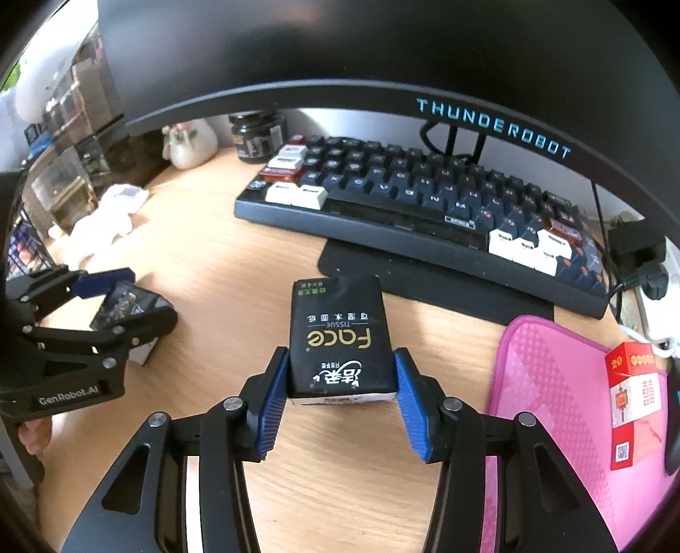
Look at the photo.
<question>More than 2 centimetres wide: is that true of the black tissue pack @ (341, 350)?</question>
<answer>Yes</answer>
